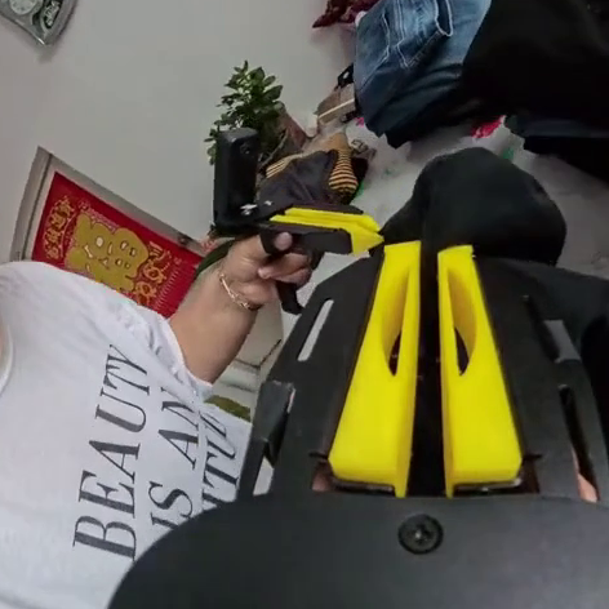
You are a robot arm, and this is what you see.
How far is the spot at 119,136 away from the spot at 149,98, in centimetres? -> 27 cm
So how much further back is the spot at 118,279 than the spot at 149,98, then, in centimetres? -> 86 cm
Please identify which of the spot at 111,136 and the spot at 88,209 is nearest the camera. -> The spot at 111,136
